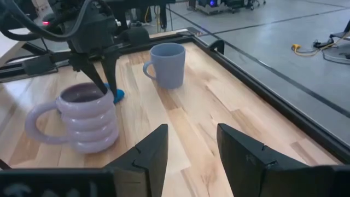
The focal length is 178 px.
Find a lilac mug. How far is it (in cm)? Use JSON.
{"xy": [82, 118], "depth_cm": 27.4}
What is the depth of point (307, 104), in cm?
170.4
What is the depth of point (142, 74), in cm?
55.2
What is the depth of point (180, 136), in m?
0.35
